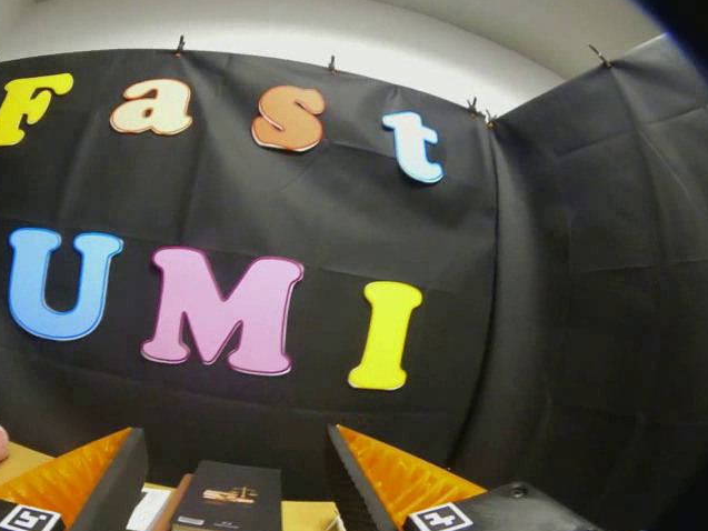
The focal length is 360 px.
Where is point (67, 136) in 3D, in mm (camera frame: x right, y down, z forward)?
(-749, -443, 718)

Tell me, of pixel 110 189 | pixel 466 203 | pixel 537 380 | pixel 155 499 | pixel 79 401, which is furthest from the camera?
pixel 466 203

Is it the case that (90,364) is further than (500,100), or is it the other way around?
(500,100)

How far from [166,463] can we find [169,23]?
171.1 cm

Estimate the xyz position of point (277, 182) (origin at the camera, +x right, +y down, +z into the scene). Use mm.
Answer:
(-187, -245, 898)

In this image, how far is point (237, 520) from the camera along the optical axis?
383 mm

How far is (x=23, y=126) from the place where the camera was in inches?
26.46

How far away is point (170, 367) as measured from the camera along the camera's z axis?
0.73m

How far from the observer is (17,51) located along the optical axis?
0.74 m

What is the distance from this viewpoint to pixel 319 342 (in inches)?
33.81

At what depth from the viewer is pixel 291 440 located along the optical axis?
788 millimetres

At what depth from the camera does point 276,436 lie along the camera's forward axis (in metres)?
0.78

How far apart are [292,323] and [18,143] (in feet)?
3.28

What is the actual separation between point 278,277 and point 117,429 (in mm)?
589

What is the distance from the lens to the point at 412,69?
1264 mm

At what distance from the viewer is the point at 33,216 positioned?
2.154ft

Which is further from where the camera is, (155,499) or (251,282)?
(251,282)

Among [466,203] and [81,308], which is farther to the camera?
[466,203]

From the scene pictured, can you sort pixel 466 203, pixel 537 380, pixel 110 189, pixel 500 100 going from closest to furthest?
pixel 110 189, pixel 537 380, pixel 466 203, pixel 500 100

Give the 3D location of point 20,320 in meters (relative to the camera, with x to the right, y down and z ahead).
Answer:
(-0.796, 0.148, 0.603)

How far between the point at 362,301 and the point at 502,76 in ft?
5.03

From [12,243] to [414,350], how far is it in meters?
1.11

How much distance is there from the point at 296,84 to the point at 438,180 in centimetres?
54.4
